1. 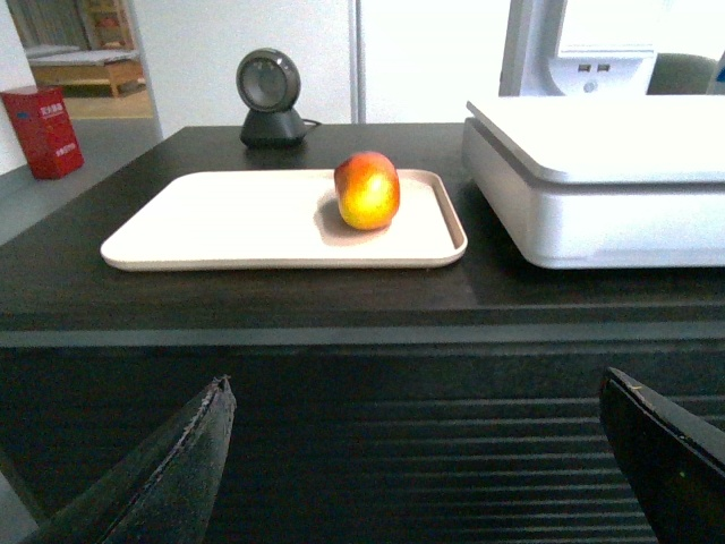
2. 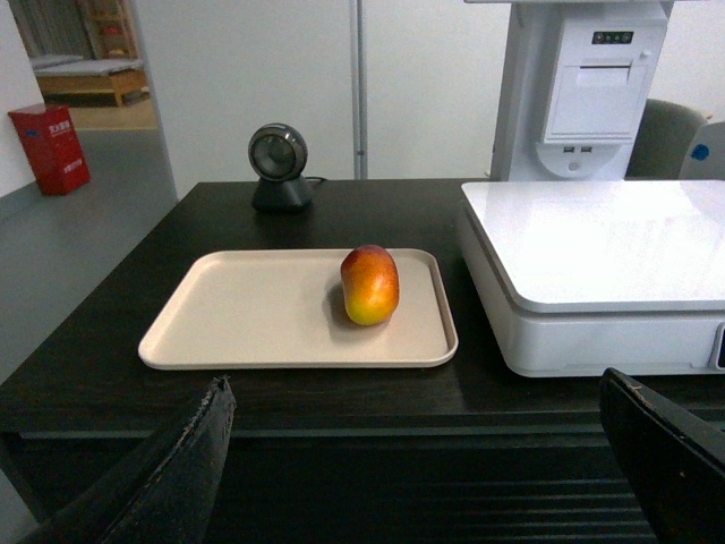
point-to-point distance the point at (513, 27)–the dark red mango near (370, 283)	41.7 cm
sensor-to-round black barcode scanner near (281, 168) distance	71.4 cm
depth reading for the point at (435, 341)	44.5 cm
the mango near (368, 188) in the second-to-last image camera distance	39.3 cm
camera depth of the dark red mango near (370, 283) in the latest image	44.7 cm
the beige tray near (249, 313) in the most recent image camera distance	49.0 cm
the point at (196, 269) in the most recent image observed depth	55.7 cm
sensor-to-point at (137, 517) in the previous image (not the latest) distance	6.6 cm
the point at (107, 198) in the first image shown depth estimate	51.8 cm
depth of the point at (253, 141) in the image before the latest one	68.1 cm
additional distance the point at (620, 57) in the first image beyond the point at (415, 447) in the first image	18.6 cm
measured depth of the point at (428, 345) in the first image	33.0 cm
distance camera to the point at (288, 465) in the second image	38.3 cm
